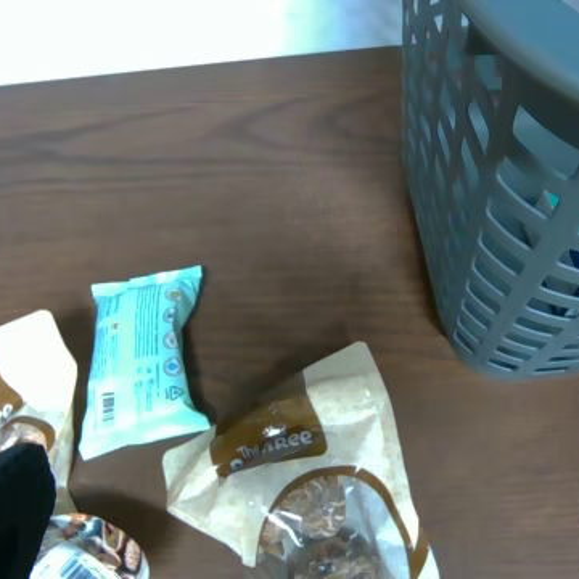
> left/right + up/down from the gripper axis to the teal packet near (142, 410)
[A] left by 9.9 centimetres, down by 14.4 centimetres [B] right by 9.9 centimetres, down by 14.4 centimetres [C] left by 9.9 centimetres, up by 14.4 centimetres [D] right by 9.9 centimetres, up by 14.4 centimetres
A
